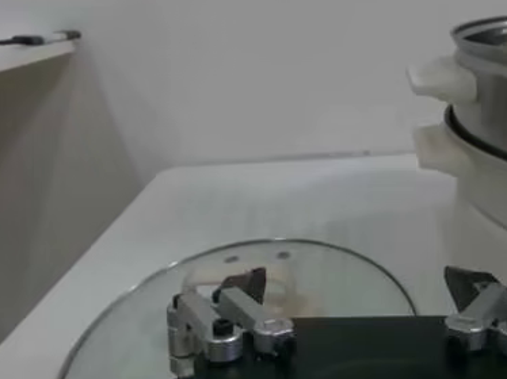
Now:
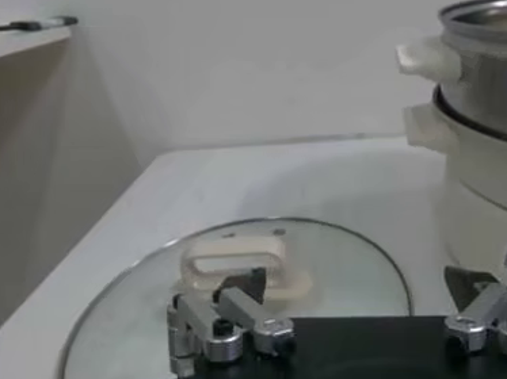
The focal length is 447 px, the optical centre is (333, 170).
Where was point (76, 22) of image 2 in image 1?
[79, 36]
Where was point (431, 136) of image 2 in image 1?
[444, 158]
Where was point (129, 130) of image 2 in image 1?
[130, 146]
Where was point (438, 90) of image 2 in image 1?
[450, 110]
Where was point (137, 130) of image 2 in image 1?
[138, 146]
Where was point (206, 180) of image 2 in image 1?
[208, 198]
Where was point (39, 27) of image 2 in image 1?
[42, 42]
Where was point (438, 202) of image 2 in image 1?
[447, 224]
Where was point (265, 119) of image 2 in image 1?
[268, 136]
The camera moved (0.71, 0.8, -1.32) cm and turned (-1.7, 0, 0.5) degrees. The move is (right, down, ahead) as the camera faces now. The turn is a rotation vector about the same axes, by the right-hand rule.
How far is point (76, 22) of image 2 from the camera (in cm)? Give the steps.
Match in image 1: (79, 36)
Lens distortion: small
With the camera's turn undone = (79, 36) rotated by (1.7, 0, -0.5) degrees = (75, 24)
Parallax in y = 24 - 22 = 2 px, too small to triangulate
Depth by eye ~ 65.1 cm
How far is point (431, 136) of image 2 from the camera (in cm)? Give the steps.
Match in image 1: (444, 158)
Lens distortion: small
With the camera's turn undone = (444, 158) rotated by (1.7, 0, -0.5) degrees = (444, 144)
Parallax in x = 444 - 431 = 13 px
Pixels from centre = 444 - 333 = 111 px
Depth = (focal length * move right - pixels from centre * move ahead) / parallax = (447 * 0.71 - 111 * (-1.32)) / 13 = (317.37 - (-146.52)) / 13 = 463.89 / 13 = 35.7 cm
